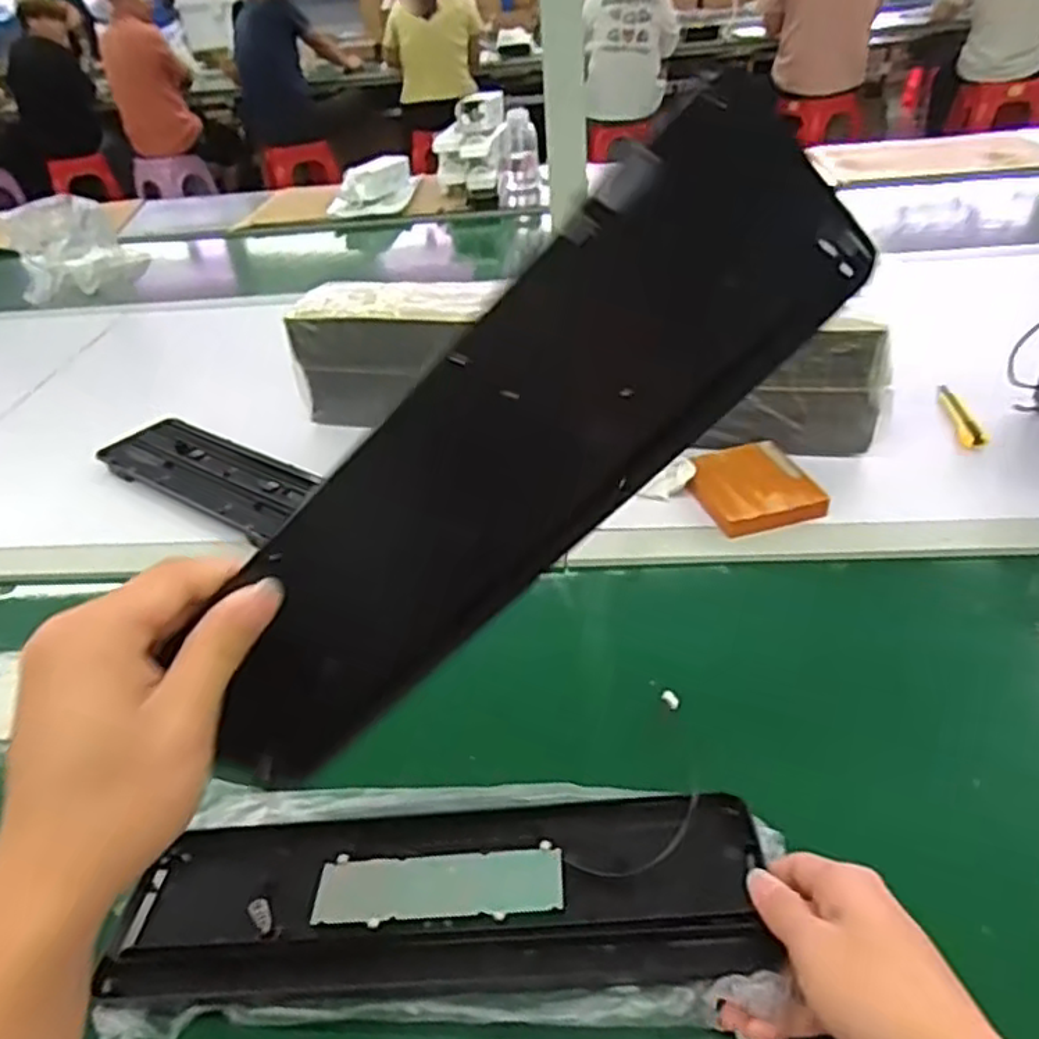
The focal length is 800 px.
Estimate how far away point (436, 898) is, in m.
0.444
